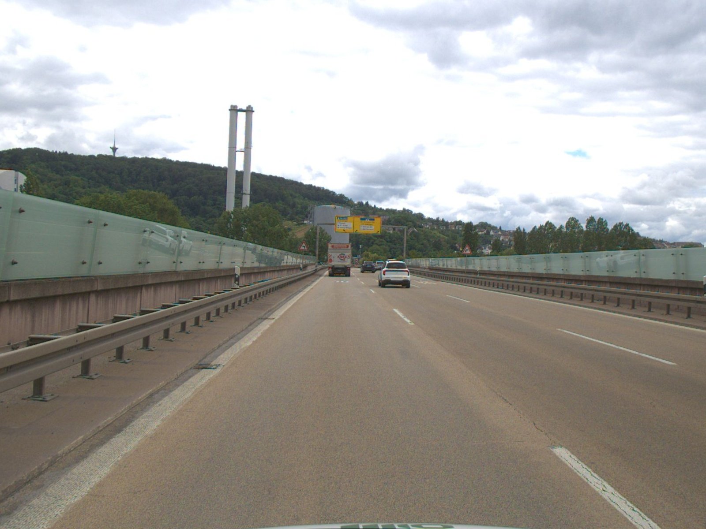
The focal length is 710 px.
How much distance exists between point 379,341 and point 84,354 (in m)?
7.64

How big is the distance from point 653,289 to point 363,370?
61.1 feet

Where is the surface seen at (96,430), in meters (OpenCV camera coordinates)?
(-2.22, 1.37, 6.21)

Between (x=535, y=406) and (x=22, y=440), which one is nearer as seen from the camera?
(x=22, y=440)

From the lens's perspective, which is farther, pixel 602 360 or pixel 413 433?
pixel 602 360

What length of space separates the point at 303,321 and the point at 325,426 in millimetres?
12115

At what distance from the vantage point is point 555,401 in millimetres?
8062

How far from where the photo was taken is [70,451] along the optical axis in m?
5.54

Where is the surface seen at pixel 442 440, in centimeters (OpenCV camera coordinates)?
(79, 148, 625)

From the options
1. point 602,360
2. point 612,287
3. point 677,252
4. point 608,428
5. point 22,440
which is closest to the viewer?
point 22,440

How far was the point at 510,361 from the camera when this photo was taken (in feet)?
37.4

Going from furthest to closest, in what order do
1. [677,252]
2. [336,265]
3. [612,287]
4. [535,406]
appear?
1. [336,265]
2. [612,287]
3. [677,252]
4. [535,406]

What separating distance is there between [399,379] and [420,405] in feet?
6.13

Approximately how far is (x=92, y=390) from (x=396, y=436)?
11.8 feet

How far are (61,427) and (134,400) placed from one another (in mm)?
1305

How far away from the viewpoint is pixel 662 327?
18349mm

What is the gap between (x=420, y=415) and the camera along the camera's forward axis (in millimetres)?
7293

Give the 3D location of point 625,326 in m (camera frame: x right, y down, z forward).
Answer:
(7.08, 1.55, 18.50)

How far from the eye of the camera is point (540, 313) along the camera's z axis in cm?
2346

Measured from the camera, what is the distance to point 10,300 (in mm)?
8260

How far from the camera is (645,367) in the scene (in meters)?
10.9

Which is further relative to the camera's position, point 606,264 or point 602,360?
point 606,264

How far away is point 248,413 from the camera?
7.32 meters
